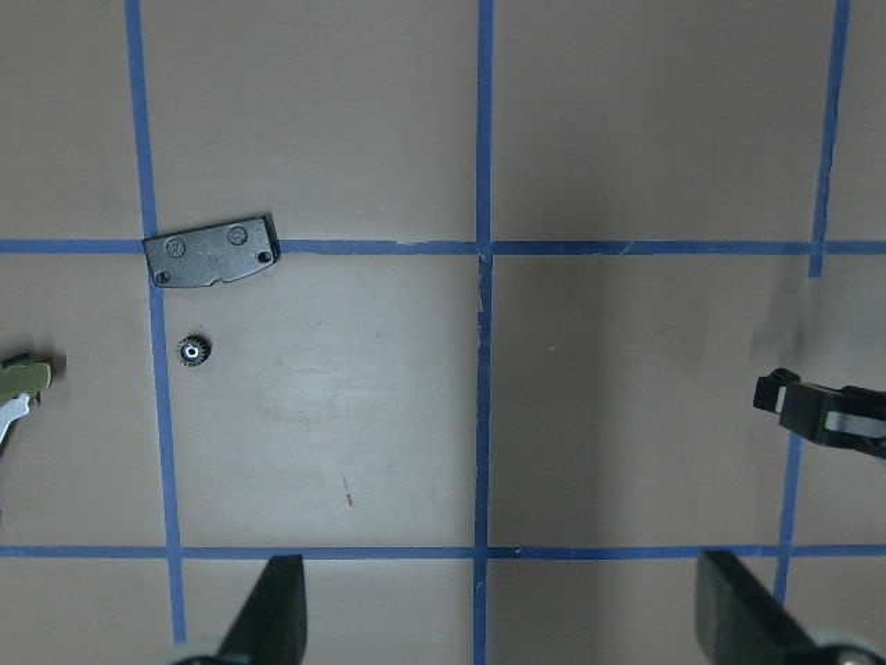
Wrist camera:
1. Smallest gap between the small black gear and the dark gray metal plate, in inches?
roughly 1.5 in
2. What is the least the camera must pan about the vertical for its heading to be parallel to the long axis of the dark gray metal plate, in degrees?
roughly 81 deg
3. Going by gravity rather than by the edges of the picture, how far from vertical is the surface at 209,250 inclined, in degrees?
roughly 90 deg
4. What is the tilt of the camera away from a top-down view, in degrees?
roughly 10 deg
